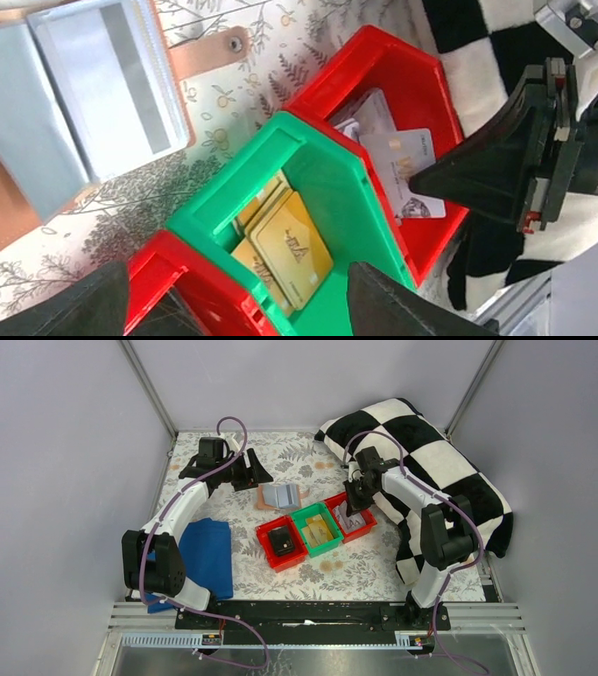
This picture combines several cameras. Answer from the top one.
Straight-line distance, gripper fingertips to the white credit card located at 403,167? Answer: 11.0 inches
